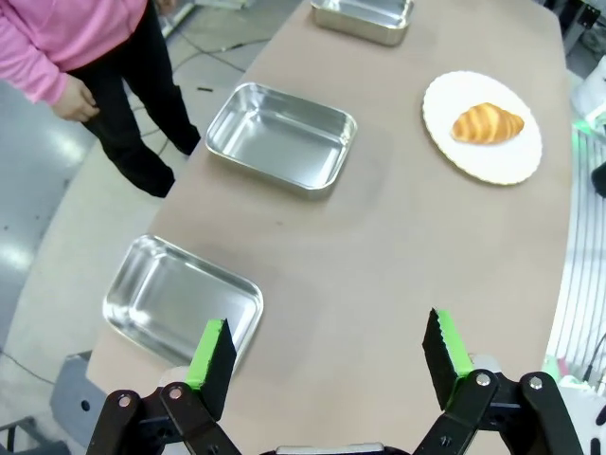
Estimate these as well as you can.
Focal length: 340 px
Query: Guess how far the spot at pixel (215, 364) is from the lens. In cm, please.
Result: 11.5 cm
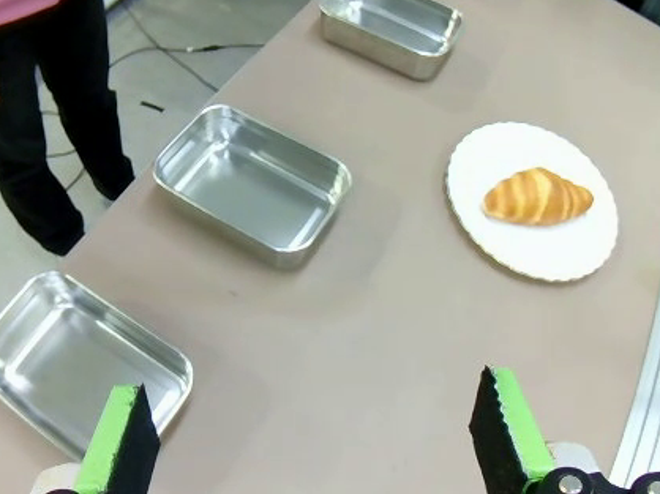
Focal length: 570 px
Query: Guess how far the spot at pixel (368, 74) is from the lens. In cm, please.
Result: 74.0 cm
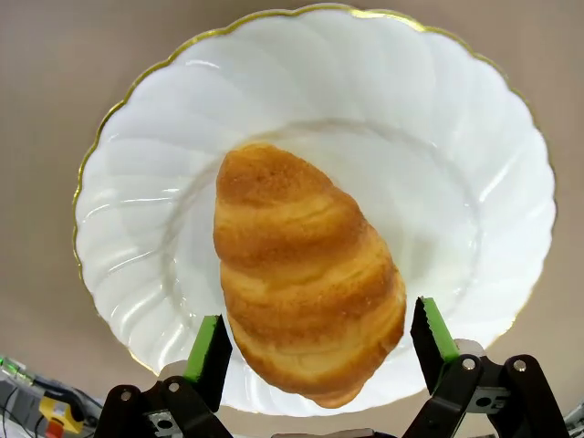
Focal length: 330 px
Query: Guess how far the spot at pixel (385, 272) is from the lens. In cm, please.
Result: 11.1 cm
